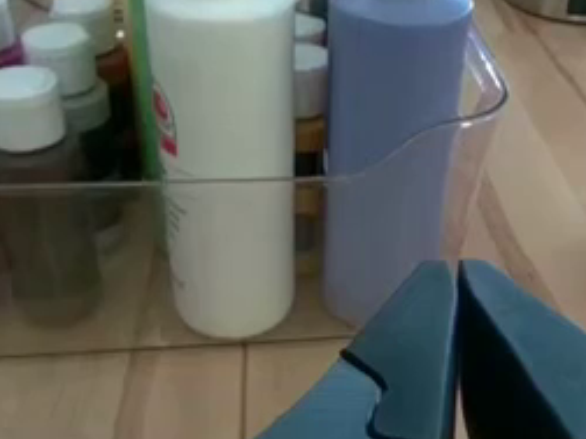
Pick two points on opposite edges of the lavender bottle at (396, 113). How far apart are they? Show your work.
Real span ~ 4.5 cm
Opposite edges: (329, 112), (457, 115)
Span in pixels = sqrt((457 - 329)**2 + (115 - 112)**2) = 128 px
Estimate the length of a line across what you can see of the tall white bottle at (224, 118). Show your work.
Real span ~ 4.5 cm
Opposite edges: (156, 118), (291, 118)
Span in pixels = 291 - 156 = 135 px
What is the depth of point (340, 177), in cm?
26.0
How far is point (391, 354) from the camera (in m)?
0.075
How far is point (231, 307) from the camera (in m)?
0.287
